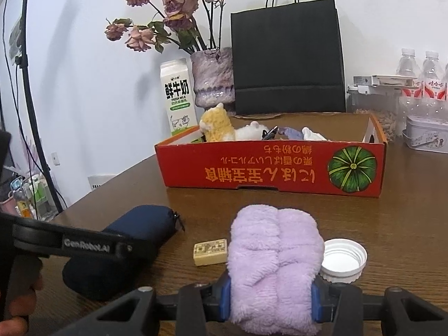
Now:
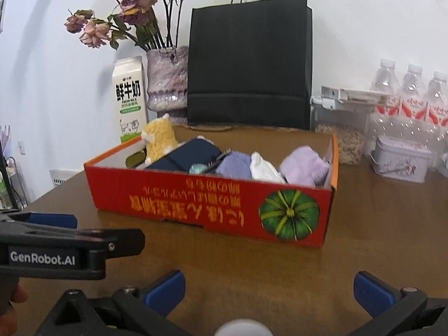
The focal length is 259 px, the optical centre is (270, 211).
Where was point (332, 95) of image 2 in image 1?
[365, 82]
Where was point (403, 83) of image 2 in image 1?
[423, 68]
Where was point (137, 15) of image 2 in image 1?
[182, 20]
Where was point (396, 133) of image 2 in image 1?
[422, 112]
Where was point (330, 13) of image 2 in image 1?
[352, 11]
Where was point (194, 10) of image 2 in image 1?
[232, 14]
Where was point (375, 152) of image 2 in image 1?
[406, 130]
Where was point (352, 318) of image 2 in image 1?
[415, 239]
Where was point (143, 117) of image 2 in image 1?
[193, 113]
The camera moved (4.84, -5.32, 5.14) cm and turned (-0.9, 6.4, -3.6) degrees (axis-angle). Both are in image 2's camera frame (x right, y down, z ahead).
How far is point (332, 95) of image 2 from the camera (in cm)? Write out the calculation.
Match in image 1: (365, 82)
Lens distortion: too large to triangulate
Depth ≈ 42.8 cm
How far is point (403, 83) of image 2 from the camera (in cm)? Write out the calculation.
Match in image 1: (423, 68)
Lens distortion: too large to triangulate
Depth ≈ 45.6 cm
